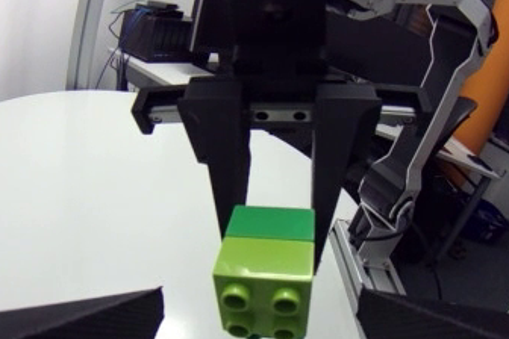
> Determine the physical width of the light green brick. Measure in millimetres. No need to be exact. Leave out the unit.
29
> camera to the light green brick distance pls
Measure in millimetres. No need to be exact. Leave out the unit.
103
